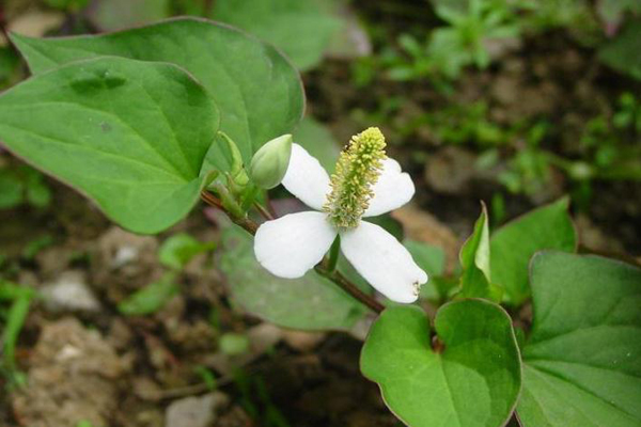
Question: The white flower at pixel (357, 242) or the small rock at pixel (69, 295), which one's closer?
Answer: the white flower

